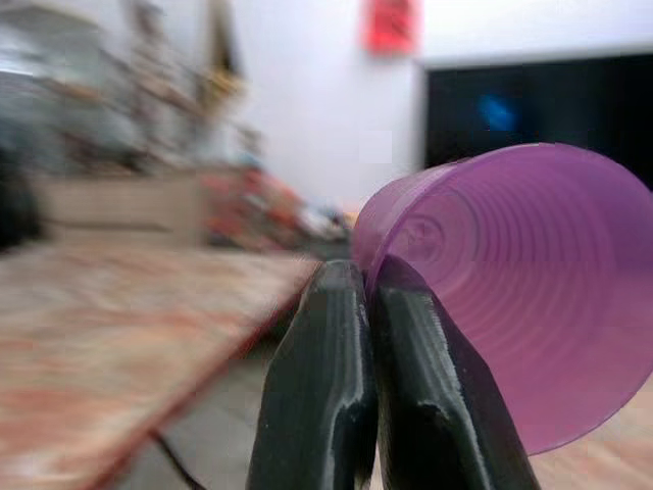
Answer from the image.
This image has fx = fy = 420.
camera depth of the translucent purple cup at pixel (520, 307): 0.142 meters.
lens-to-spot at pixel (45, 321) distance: 0.751 meters.
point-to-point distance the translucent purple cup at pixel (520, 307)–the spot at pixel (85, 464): 0.411 meters.
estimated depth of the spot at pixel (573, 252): 0.128 meters.
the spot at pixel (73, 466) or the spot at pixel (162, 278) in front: The spot at pixel (73, 466).
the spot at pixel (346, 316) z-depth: 0.066 meters.
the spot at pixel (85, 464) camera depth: 0.372 meters.
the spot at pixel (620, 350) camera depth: 0.111 meters.
